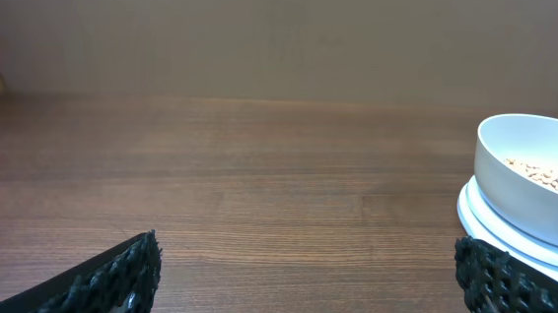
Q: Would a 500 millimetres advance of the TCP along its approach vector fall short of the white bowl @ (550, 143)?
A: No
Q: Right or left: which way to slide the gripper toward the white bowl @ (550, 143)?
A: Right
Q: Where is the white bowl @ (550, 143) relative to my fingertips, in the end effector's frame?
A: 271 millimetres right, 93 millimetres down and 258 millimetres forward
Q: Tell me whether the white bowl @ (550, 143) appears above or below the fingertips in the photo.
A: Above
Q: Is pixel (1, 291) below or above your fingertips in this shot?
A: Below
